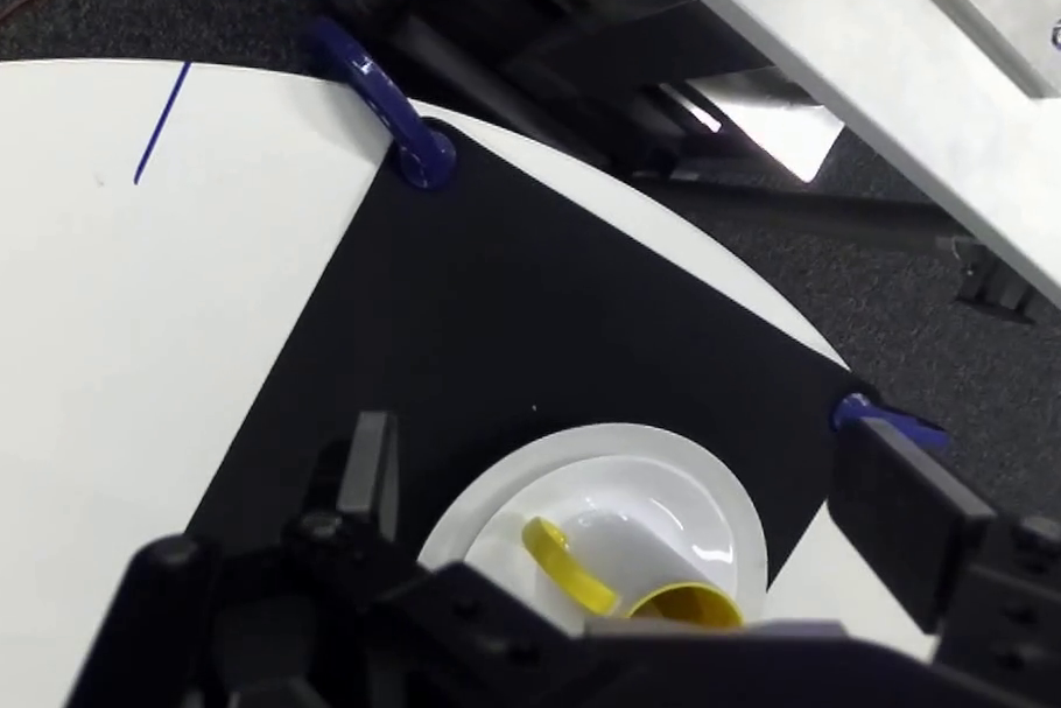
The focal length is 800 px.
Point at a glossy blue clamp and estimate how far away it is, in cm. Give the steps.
Position in the image: (379, 97)
Edge pixels: (308, 32), (447, 181)
Size in pixels = √((447 − 308)² + (181 − 32)²) = 204 px
Actual size ≈ 10.1 cm
Distance = focal length × actual size ÷ size in pixels = 800 × 10.1 ÷ 204 = 39.6 cm
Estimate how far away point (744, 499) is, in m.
0.50
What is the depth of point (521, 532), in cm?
47.5
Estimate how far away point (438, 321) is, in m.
0.45
